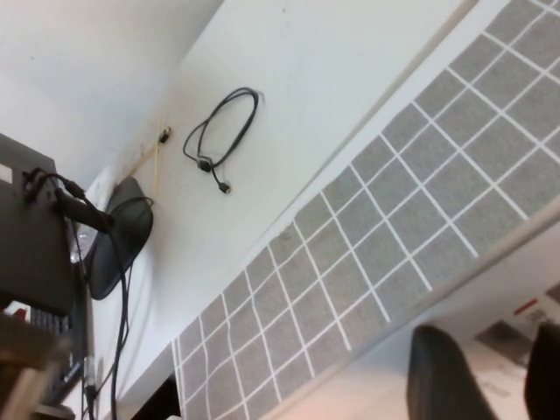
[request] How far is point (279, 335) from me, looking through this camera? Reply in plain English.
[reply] The camera sees point (279, 335) at a depth of 0.463 metres.
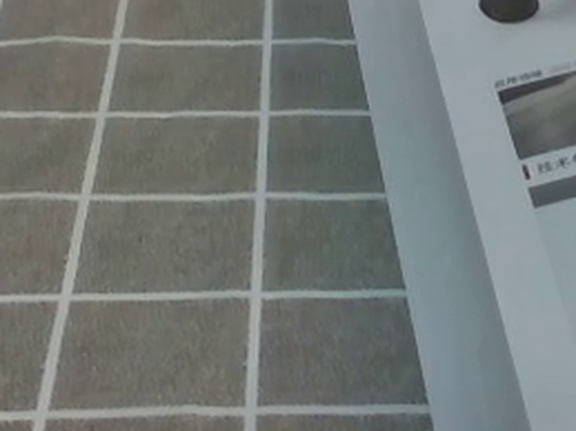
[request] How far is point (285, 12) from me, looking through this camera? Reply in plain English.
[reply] The camera sees point (285, 12) at a depth of 0.465 metres.
